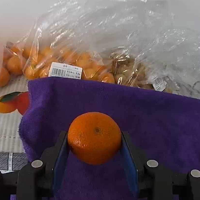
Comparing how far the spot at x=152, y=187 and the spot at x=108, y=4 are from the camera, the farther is the spot at x=108, y=4.
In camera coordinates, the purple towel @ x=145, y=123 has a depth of 9.5 inches.
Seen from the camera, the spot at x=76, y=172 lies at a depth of 6.8 inches.
